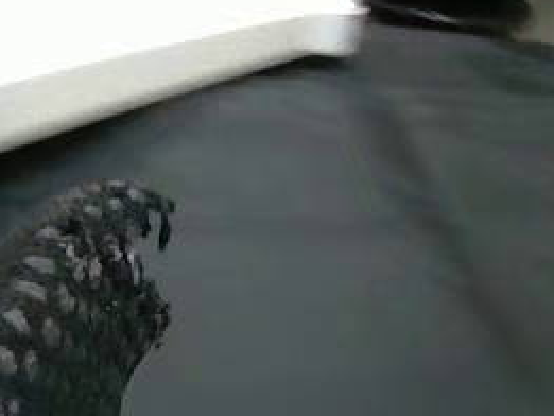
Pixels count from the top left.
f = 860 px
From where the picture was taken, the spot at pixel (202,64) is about 55 centimetres away.
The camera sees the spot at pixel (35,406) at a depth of 7 centimetres.
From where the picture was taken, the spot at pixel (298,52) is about 66 centimetres away.
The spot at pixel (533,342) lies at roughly 39 centimetres from the camera.
